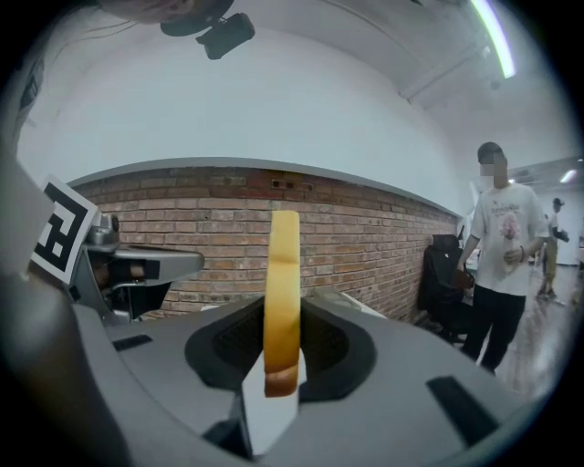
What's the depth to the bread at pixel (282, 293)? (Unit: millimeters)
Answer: 93
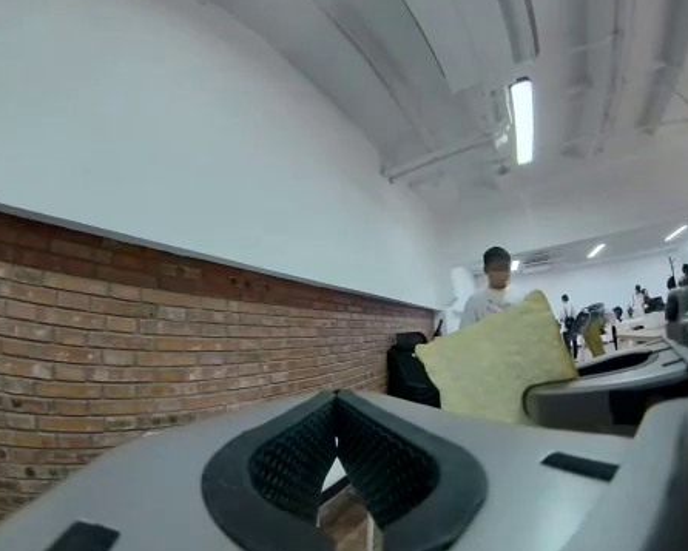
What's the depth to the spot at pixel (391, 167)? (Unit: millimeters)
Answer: 2403
